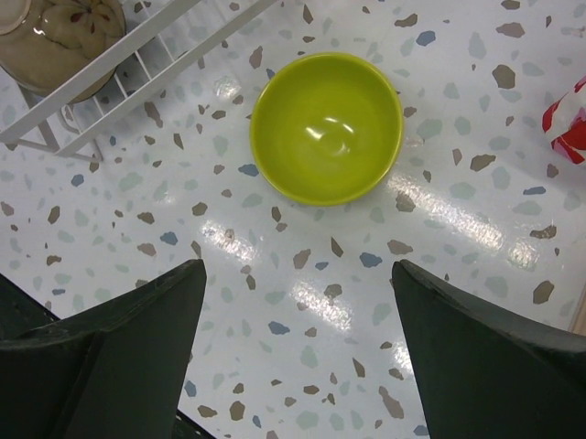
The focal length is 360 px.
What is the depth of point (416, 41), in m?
0.301
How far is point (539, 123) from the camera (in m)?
0.282
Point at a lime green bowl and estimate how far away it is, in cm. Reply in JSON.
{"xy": [326, 125], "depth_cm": 29.4}
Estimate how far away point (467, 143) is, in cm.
29.3
